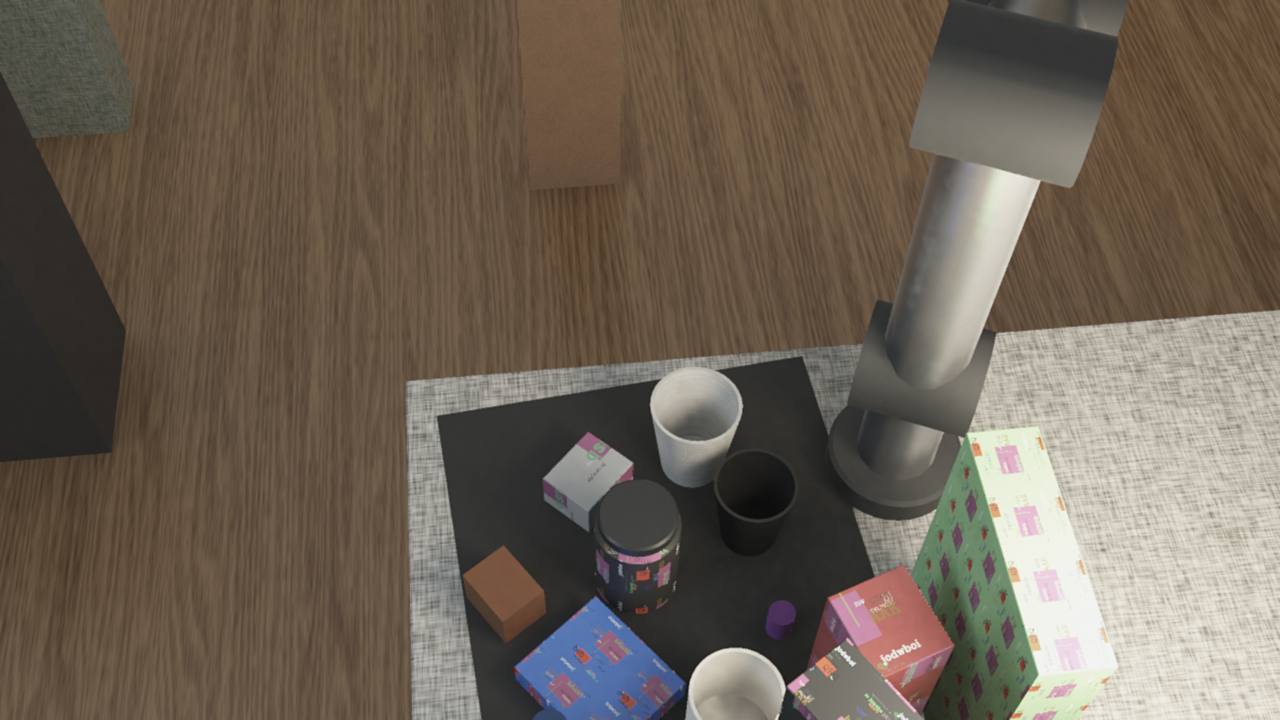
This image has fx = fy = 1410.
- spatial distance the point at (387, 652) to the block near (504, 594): 1.0m
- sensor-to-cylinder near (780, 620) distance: 1.3m
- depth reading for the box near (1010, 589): 1.0m
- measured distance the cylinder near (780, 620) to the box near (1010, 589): 0.3m
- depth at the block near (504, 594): 1.3m
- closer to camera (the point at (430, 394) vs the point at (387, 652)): the point at (430, 394)
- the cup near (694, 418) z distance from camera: 1.4m
